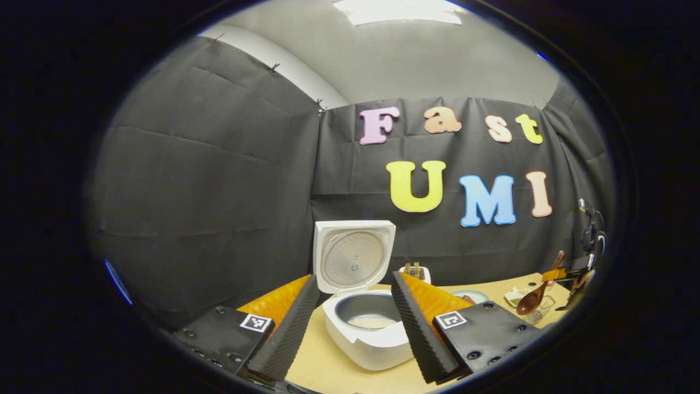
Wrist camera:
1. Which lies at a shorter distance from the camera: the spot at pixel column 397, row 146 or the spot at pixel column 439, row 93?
spot at pixel column 397, row 146
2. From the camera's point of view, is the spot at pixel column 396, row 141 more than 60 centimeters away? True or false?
True.
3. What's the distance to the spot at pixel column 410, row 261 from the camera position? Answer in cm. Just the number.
90.7
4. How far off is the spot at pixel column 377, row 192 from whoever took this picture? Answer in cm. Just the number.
105.4
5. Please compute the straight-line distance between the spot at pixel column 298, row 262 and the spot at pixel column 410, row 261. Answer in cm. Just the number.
70.5
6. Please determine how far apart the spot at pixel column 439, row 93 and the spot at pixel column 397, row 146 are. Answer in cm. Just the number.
220.0
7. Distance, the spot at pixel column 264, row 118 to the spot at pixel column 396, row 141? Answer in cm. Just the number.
85.6
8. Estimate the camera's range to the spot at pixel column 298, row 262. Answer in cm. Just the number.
104.4
